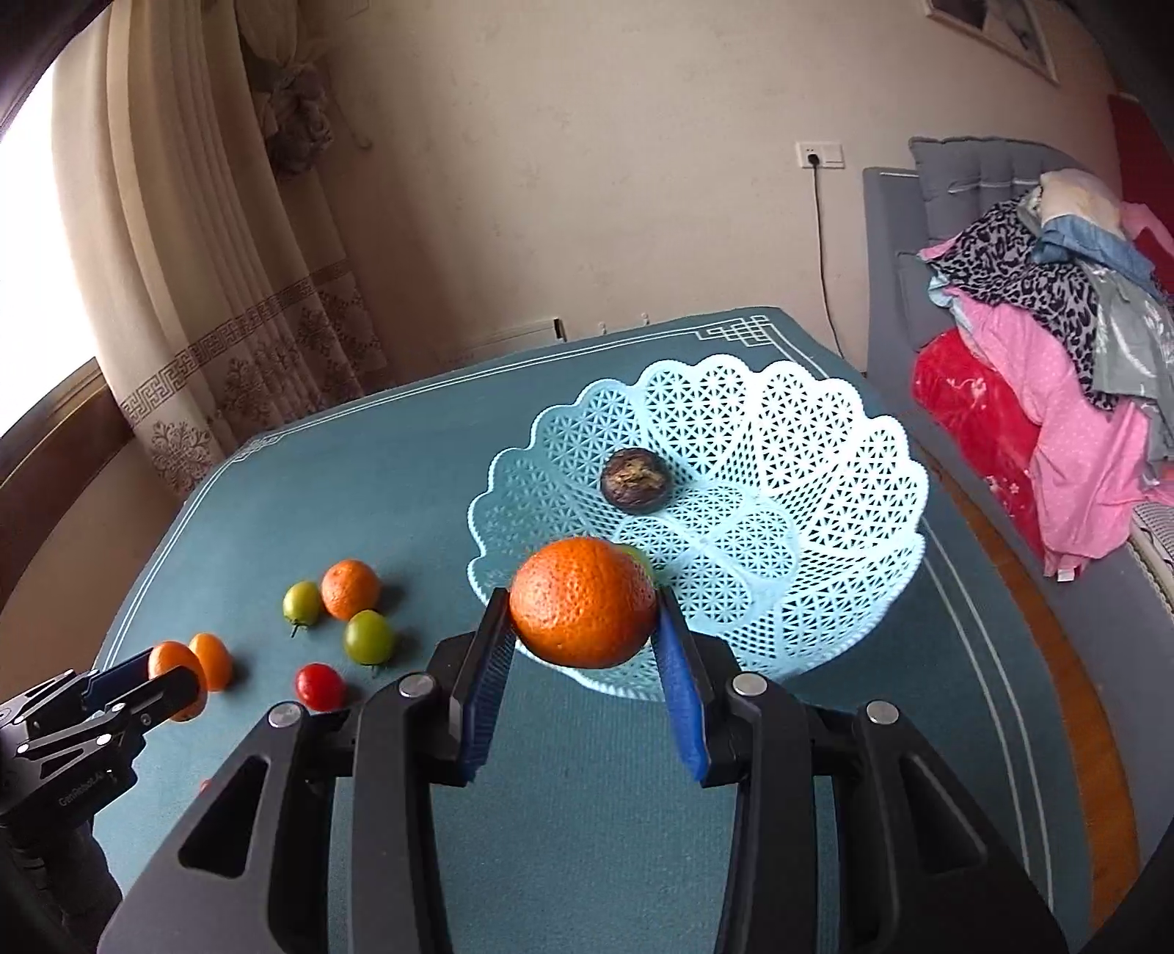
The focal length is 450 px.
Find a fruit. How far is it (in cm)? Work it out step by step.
Position in the image: (580, 597)
Endpoints: (509, 602), (656, 602)
Size in the image = 656 - 509 = 147 px
Real size ≈ 3.6 cm
Depth = focal length * real size / size in the image = 450 * 3.6 / 147 = 11.0 cm
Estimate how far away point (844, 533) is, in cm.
19.7
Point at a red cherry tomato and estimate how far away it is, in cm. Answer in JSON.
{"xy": [320, 687], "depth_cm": 19.6}
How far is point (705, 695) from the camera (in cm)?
7.4
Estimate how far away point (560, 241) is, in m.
1.232
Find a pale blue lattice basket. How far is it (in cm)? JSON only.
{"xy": [784, 541], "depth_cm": 22.0}
